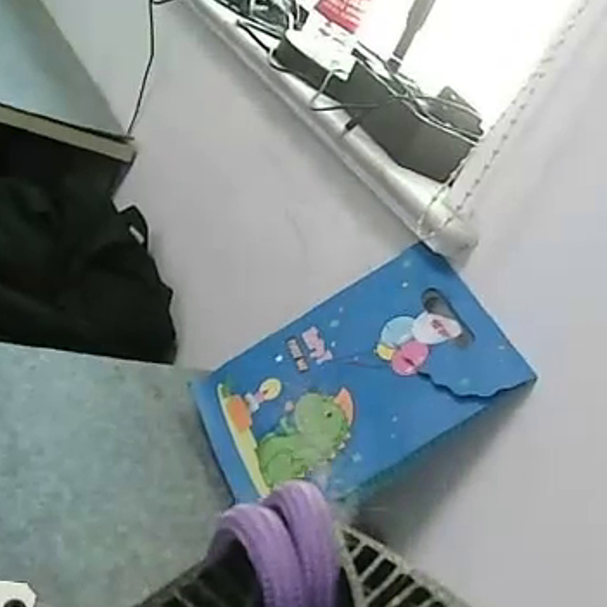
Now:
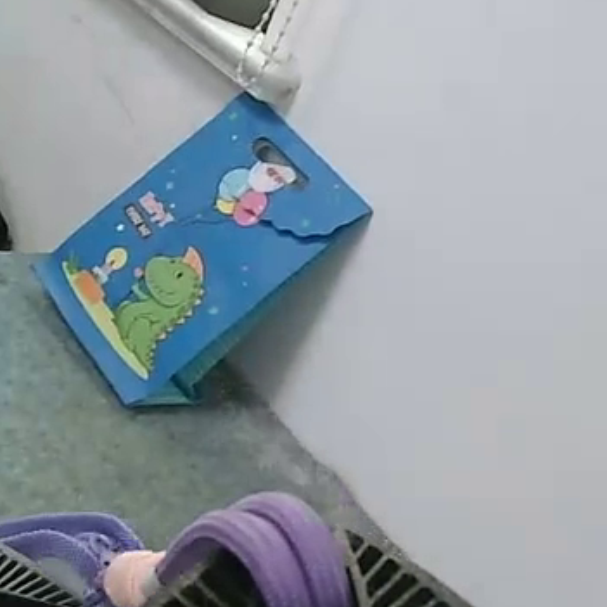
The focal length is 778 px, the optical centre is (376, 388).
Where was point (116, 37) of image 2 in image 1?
[307, 177]
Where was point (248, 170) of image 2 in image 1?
[413, 319]
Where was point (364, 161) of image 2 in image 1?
[535, 326]
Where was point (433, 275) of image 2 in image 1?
[596, 457]
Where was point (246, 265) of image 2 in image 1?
[397, 416]
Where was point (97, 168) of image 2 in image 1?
[268, 294]
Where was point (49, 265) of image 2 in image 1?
[205, 385]
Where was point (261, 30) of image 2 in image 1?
[449, 185]
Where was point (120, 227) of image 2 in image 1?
[279, 358]
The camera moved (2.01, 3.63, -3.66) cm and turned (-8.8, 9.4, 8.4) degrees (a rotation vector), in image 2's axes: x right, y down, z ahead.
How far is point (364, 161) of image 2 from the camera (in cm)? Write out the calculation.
Match in image 1: (535, 326)
Lens distortion: small
With the camera's turn undone = (535, 326) rotated by (8.8, -9.4, -8.4) degrees = (388, 192)
Shift in y = 192 − 161 = 31 px
Pixels from centre = 192 − 388 = -196 px
Depth = (focal length × move down − pixels from centre × move ahead) / shift = (778 × 3.63 − (-196) × (-3.66)) / 31 = (2824.14 − 717.36) / 31 = 2106.78 / 31 = 68.0 cm
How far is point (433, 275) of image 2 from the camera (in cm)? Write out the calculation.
Match in image 1: (596, 457)
Lens distortion: small
With the camera's turn undone = (596, 457) rotated by (8.8, -9.4, -8.4) degrees = (462, 314)
Shift in y = 314 − 275 = 39 px
Pixels from centre = 314 − 388 = -74 px
Depth = (focal length × move down − pixels from centre × move ahead) / shift = (778 × 3.63 − (-74) × (-3.66)) / 39 = (2824.14 − 270.84) / 39 = 2553.3 / 39 = 65.5 cm
